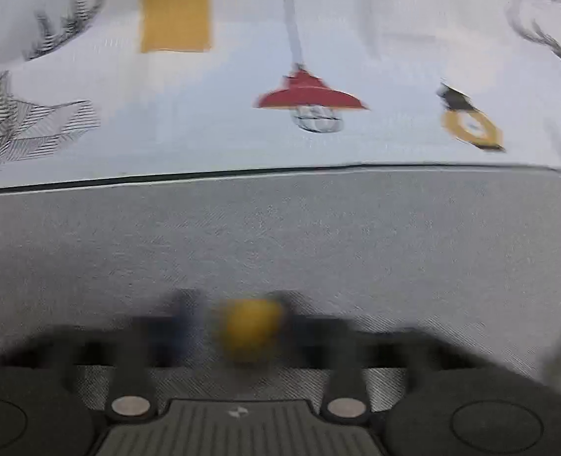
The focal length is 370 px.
The distance separating the point at (345,235) and the small yellow fruit at (249,327) is roughly 7 centimetres.
The nearer to the camera, of the small yellow fruit at (249,327) and the point at (105,63), is the small yellow fruit at (249,327).
Measured point to point, the point at (105,63) and the point at (258,363) are 25 centimetres apart.
The distance from the camera to the point at (219,260) is 18 centimetres.
In this image, the depth of the point at (258,363) is roughly 15 centimetres.
